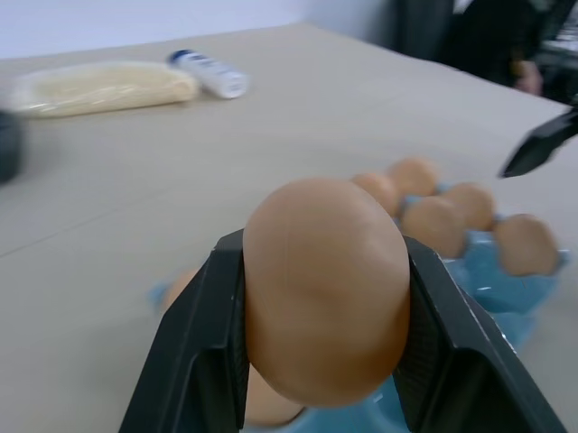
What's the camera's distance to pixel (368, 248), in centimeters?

roughly 6.8 centimeters

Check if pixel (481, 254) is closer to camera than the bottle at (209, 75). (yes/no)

yes

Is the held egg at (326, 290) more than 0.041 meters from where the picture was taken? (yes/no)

yes

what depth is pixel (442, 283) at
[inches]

roughly 2.7 inches

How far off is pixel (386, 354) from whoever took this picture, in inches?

roughly 2.7 inches

